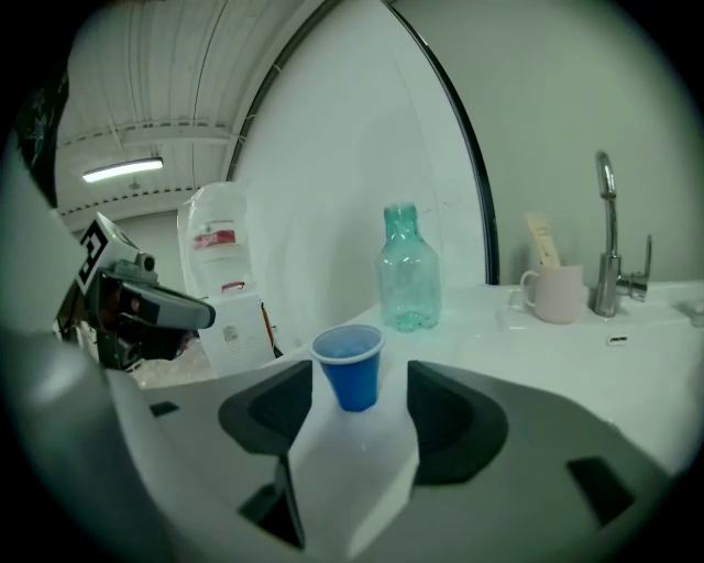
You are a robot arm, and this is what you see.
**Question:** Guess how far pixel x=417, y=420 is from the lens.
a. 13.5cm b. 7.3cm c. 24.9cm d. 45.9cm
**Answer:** b.

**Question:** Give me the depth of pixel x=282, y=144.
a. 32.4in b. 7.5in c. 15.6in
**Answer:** a.

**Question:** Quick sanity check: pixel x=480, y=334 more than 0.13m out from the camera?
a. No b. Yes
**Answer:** b.

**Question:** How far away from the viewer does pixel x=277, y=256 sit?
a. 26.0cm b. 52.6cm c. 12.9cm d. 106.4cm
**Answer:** d.

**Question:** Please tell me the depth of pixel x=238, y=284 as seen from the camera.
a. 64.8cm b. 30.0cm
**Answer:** a.

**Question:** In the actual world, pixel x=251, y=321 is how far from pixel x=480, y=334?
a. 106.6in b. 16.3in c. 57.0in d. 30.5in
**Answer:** d.

